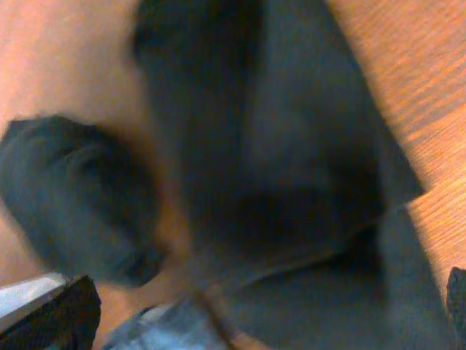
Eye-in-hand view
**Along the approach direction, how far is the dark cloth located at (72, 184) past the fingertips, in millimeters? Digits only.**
104

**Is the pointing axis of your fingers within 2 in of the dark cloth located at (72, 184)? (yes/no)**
no

